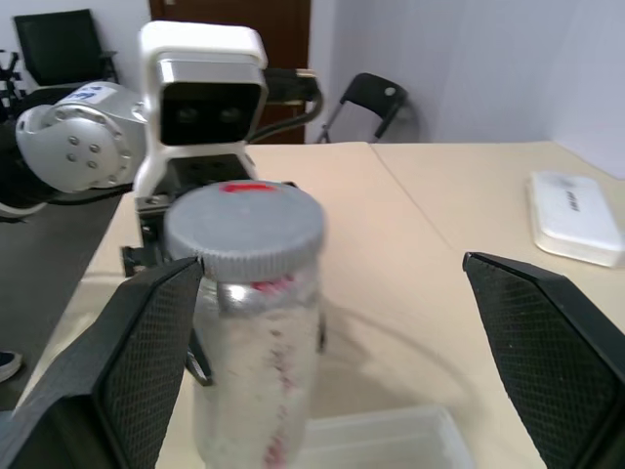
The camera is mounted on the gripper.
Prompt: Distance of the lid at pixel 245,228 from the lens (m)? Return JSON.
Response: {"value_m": 0.116}

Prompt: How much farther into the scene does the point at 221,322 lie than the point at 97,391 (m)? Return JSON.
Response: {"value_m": 0.059}

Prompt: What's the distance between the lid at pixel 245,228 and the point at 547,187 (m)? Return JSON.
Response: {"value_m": 0.558}

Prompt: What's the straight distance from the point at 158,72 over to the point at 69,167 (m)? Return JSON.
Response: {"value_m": 0.131}

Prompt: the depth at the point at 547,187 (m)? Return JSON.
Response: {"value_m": 0.536}

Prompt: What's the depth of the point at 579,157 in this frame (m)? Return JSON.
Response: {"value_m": 0.705}

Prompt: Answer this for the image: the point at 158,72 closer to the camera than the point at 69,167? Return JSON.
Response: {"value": true}

